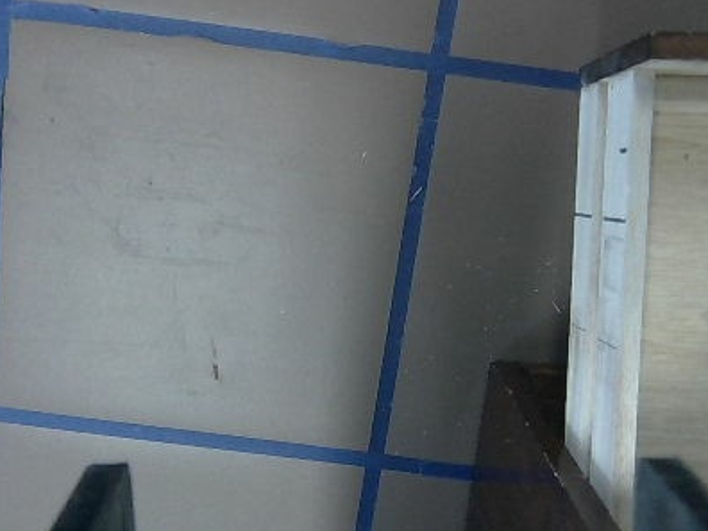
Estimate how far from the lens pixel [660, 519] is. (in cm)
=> 13.4
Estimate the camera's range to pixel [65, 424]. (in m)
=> 0.496
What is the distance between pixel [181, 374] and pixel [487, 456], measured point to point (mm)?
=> 184
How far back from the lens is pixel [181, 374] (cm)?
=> 49.1
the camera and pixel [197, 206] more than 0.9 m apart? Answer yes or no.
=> no
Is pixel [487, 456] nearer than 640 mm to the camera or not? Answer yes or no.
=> yes
